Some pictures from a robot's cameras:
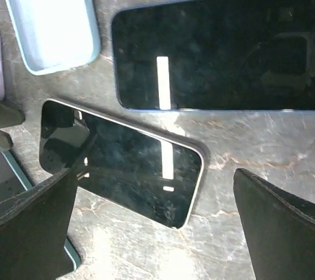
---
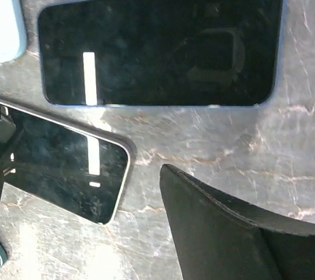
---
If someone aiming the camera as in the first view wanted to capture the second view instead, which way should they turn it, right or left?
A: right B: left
A
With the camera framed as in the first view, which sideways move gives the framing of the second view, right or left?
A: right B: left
A
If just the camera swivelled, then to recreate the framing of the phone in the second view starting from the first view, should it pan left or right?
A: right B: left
A
